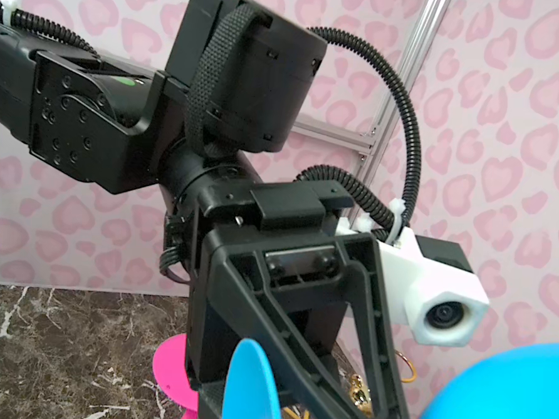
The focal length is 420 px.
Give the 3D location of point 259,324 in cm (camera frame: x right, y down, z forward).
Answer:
(-0.7, 3.5, 13.6)

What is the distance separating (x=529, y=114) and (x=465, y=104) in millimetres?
128

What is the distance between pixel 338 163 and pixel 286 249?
2.721ft

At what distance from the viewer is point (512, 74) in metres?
0.720

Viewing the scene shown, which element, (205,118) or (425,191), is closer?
(205,118)

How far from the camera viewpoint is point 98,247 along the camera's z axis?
850 millimetres

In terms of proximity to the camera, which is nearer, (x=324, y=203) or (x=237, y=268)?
(x=237, y=268)

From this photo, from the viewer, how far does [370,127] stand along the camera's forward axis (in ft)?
3.120

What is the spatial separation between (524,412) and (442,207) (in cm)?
71.1

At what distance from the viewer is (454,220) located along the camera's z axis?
0.768 meters

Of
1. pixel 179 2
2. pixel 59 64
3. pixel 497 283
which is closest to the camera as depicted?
pixel 59 64

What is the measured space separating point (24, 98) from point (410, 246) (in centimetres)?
23.2

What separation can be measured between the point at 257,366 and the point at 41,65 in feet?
0.701

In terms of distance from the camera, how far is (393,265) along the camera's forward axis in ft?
0.654

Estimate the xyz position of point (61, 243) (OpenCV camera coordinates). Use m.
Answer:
(-0.427, 0.065, 0.819)

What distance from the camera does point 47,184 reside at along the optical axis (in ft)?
2.517

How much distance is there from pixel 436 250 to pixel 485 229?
1.872 ft

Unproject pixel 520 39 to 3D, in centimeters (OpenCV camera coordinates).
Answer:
(39.8, -26.0, 72.0)

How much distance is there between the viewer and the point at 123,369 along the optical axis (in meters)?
0.661

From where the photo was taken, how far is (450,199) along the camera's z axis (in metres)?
0.782

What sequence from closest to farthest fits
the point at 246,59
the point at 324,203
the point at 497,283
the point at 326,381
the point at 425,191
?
the point at 326,381 → the point at 324,203 → the point at 246,59 → the point at 497,283 → the point at 425,191

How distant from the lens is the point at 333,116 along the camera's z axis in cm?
91.2

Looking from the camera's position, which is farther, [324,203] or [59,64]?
[59,64]
